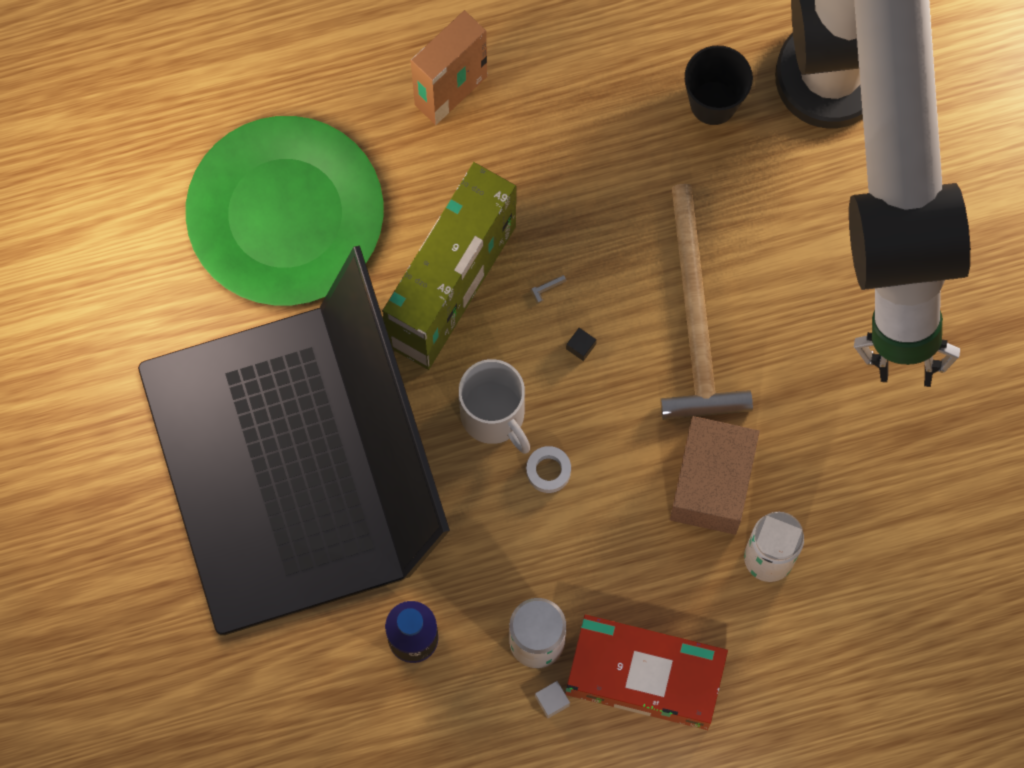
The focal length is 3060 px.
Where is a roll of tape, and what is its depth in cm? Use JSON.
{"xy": [541, 456], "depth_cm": 372.2}
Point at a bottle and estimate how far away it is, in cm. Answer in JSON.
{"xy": [411, 631], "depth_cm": 356.3}
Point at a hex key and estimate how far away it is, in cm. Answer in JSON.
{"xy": [546, 287], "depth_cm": 378.4}
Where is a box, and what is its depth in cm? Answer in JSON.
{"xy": [451, 265], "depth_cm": 361.8}
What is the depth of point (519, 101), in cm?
385.0
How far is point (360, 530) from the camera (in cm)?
370.6
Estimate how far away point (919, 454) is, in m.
3.743
